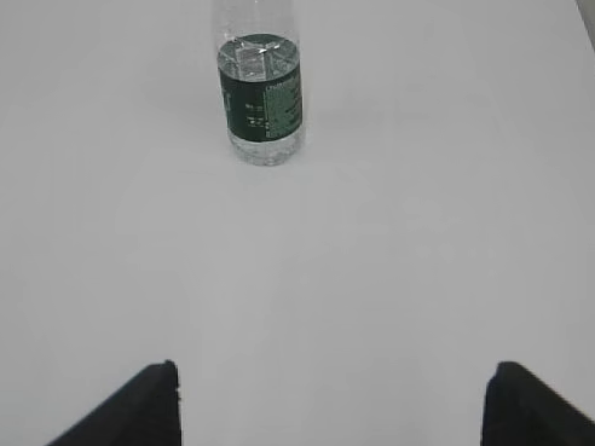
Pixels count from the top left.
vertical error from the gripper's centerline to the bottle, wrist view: 47mm up
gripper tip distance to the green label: 341mm
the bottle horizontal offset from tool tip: 42mm left
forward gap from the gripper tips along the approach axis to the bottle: 320mm
